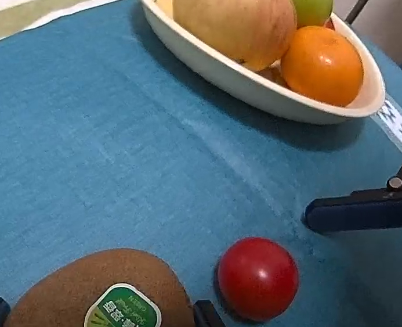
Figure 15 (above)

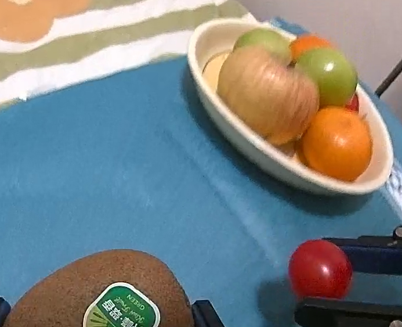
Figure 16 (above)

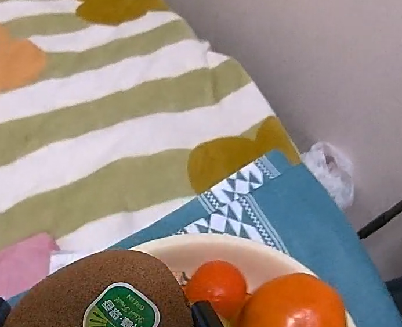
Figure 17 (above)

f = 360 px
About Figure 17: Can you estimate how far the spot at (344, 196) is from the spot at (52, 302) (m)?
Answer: 0.76
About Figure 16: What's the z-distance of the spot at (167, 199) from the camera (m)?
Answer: 0.21
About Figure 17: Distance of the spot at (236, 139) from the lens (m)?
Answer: 0.56
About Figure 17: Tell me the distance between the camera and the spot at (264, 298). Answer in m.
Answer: 0.16
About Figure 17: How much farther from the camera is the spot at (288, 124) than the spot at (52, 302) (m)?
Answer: 0.77
